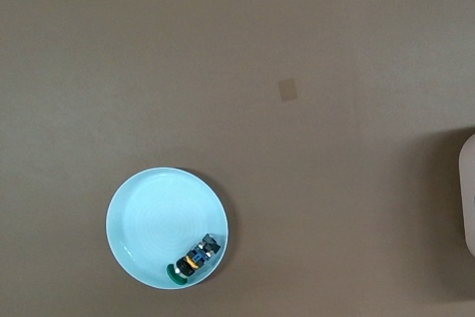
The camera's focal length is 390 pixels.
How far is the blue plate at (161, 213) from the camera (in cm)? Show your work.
True span ≈ 18.6 cm
Opposite edges: (106, 228), (227, 228)
Span in the image = 227 - 106 = 121 px
Depth = focal length × true span / span in the image = 390 × 18.6 / 121 = 60.0 cm
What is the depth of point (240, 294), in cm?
60.0
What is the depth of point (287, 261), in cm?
58.9
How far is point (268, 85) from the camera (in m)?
0.560
